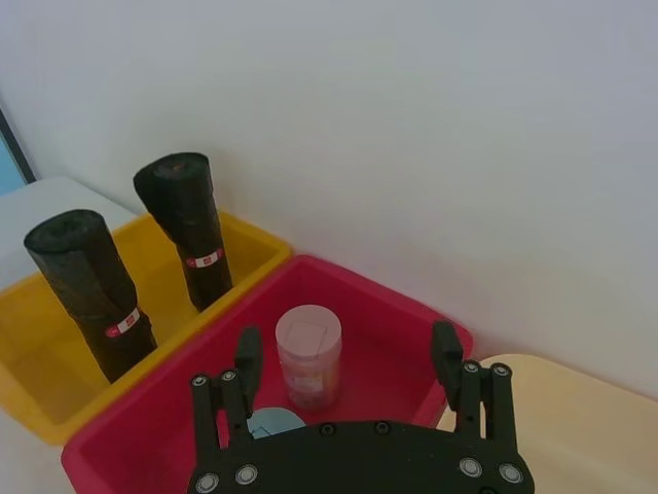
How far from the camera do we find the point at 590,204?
22.7 centimetres

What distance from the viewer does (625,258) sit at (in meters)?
0.231

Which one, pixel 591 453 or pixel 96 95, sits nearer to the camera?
pixel 591 453

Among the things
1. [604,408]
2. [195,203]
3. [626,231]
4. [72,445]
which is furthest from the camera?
[195,203]

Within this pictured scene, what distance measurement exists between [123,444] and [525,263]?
30.1 cm

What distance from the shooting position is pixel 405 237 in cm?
32.0

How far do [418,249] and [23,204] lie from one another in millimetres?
596

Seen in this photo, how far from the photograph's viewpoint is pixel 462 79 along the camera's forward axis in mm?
233

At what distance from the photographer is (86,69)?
46.6 cm

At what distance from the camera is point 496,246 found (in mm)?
277

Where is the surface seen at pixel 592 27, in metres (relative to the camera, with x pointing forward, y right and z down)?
(0.185, 0.121, -0.102)

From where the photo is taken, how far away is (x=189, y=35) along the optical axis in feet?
1.124

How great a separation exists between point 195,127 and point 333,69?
0.608ft

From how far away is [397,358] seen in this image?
368 millimetres

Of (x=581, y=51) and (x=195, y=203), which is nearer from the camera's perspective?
(x=581, y=51)

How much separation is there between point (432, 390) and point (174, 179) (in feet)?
0.820

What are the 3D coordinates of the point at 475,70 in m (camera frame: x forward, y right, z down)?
(0.226, 0.081, -0.099)

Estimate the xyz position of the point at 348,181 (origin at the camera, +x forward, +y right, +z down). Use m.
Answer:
(0.326, 0.014, -0.053)

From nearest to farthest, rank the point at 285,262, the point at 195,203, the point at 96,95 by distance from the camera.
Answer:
the point at 195,203, the point at 285,262, the point at 96,95

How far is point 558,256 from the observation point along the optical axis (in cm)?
25.4

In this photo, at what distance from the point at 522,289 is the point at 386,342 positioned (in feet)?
0.436

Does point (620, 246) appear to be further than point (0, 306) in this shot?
No

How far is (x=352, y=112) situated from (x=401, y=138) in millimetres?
42
